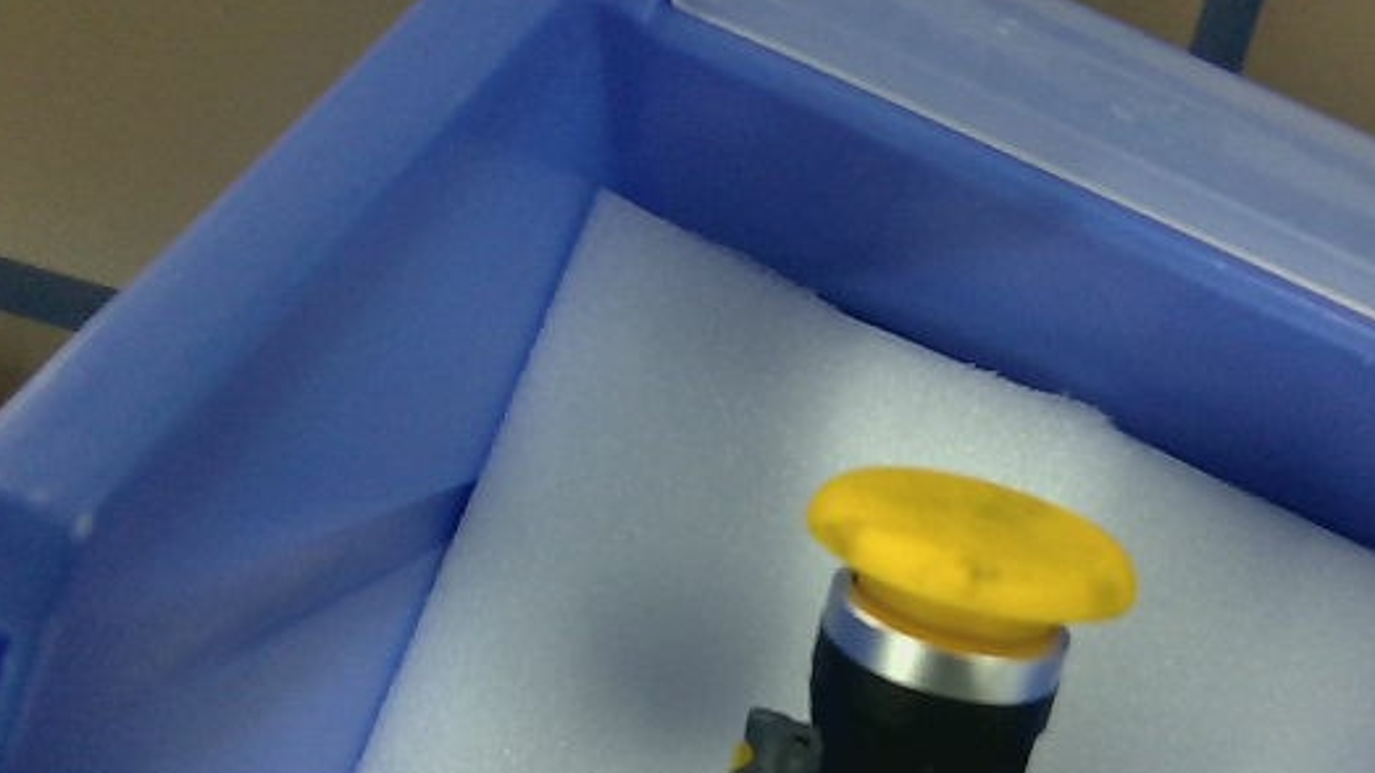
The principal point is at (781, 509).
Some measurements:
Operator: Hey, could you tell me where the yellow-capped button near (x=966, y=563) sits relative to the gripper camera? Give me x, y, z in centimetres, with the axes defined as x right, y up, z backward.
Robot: 2.2, -0.6, -14.3
